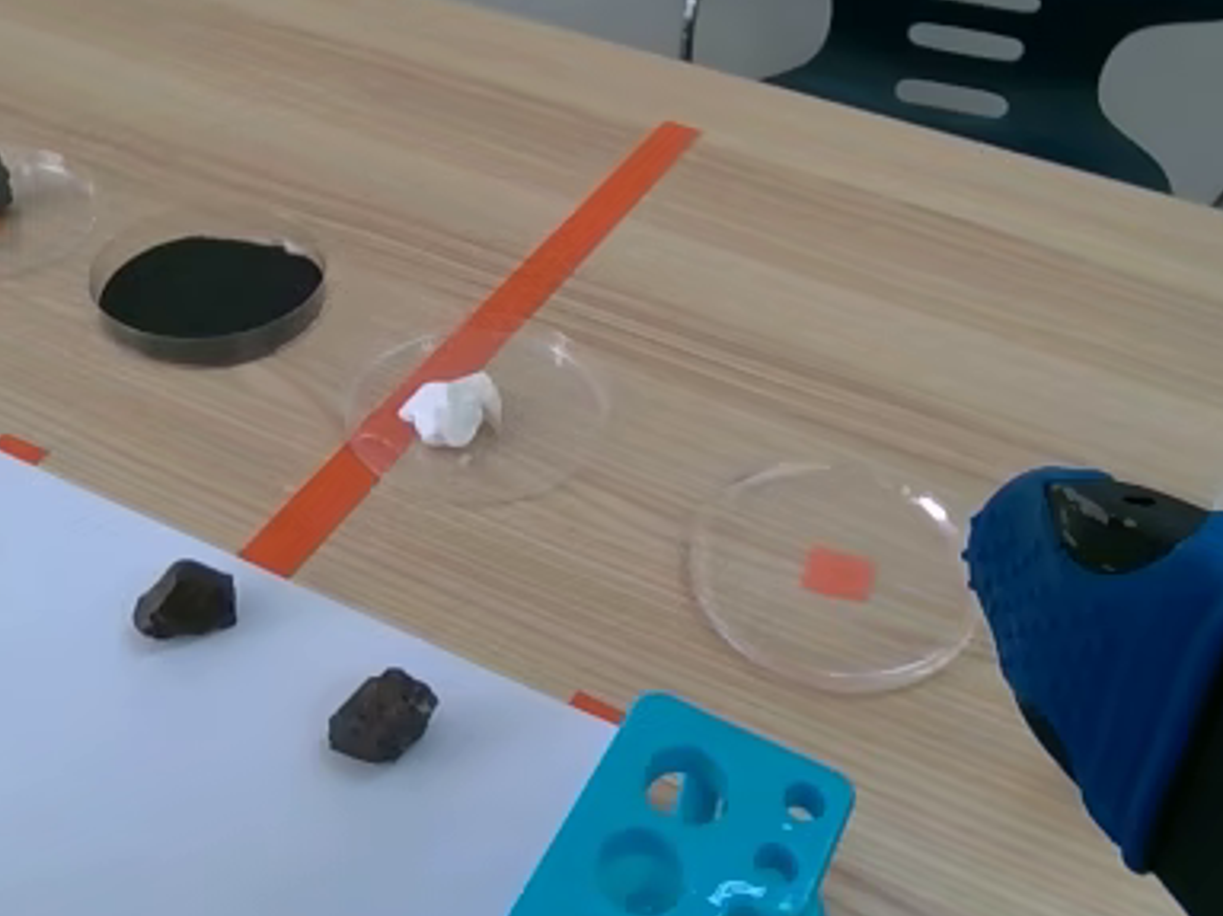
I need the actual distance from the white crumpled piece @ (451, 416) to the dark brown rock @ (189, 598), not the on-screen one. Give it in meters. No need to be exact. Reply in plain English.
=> Straight-line distance, the white crumpled piece @ (451, 416) to the dark brown rock @ (189, 598): 0.11m.
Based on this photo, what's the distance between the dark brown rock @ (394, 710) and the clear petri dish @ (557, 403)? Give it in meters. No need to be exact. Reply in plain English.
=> Straight-line distance, the dark brown rock @ (394, 710) to the clear petri dish @ (557, 403): 0.15m.
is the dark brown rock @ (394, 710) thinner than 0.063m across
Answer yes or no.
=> yes
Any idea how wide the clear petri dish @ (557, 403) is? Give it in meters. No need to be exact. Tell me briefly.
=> Edge to edge, the clear petri dish @ (557, 403) spans 0.09m.
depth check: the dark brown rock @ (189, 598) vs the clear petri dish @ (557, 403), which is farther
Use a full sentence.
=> In this photo, of the dark brown rock @ (189, 598) and the clear petri dish @ (557, 403), the more distant one is the clear petri dish.
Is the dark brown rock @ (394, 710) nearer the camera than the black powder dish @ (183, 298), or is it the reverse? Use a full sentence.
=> Between the dark brown rock @ (394, 710) and the black powder dish @ (183, 298), the one more in the foreground is the dark brown rock.
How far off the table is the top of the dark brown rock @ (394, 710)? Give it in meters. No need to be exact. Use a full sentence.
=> Measured up from the table, the highest point of the dark brown rock @ (394, 710) is at 0.02m.
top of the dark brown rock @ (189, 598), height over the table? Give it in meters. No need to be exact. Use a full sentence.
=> Measured up from the table, the highest point of the dark brown rock @ (189, 598) is at 0.02m.
